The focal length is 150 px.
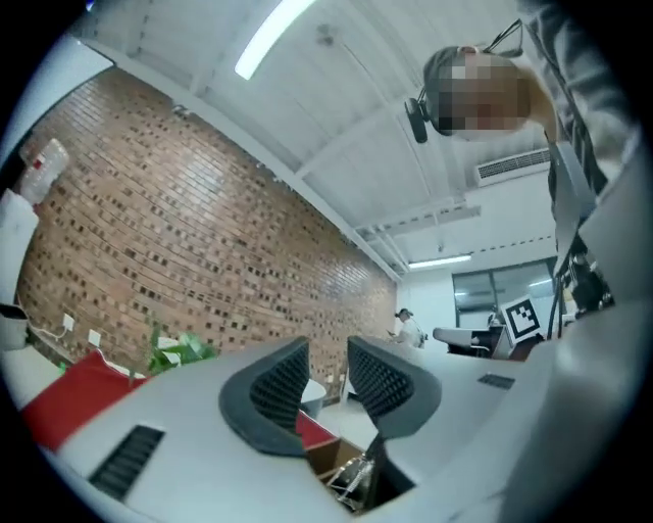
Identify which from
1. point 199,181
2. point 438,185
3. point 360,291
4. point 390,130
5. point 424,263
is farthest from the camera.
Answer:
point 424,263

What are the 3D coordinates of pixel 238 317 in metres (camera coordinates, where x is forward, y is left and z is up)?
(1.323, 0.866, -0.557)

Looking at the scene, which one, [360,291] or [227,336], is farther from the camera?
[360,291]

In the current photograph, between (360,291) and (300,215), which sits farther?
(360,291)

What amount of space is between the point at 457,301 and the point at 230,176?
219.04 inches

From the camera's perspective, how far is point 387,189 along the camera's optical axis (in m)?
2.392

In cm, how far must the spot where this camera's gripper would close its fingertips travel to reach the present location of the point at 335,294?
234.6

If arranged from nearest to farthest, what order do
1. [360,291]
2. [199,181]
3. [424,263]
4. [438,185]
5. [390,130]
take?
[199,181]
[390,130]
[438,185]
[360,291]
[424,263]

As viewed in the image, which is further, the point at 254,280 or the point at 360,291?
the point at 360,291

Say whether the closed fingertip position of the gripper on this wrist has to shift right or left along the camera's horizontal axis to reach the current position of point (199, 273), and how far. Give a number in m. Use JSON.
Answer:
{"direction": "left", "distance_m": 1.144}

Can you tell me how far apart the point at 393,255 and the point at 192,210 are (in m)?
3.826

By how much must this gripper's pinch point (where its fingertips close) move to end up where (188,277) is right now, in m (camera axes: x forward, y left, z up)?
(0.948, 1.207, -0.099)

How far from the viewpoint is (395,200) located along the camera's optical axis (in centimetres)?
256.1

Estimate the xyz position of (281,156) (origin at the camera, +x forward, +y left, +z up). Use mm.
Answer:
(2187, 760, 1675)

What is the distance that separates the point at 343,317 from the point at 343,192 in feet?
7.152

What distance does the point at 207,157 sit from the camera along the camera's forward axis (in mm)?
1244

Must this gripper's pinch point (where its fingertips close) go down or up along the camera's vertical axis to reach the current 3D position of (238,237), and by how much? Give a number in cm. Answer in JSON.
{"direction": "up", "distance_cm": 28.1}

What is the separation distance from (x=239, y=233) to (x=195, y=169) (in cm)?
84.4

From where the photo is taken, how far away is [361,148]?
1860mm

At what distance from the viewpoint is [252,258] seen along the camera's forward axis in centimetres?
153.1

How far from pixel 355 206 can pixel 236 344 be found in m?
2.881

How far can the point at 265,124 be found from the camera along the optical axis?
1689 millimetres

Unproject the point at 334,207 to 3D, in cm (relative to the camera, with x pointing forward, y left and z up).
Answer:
(306.9, -12.9, 106.2)

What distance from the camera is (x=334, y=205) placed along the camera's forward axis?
302.0 cm

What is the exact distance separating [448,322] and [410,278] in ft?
5.680

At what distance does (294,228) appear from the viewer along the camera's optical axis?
201.0cm

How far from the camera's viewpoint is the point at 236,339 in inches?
49.67
